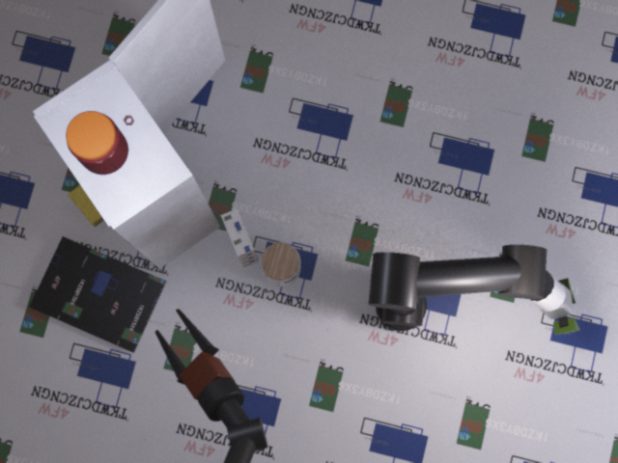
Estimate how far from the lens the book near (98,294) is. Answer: I'd estimate 2.30m.
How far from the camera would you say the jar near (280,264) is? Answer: 2.22m.
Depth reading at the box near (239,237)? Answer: 2.15m from the camera.
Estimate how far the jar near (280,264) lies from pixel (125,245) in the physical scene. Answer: I get 0.37m.
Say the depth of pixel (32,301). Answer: It's roughly 2.30m from the lens.
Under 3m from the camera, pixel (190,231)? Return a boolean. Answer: True
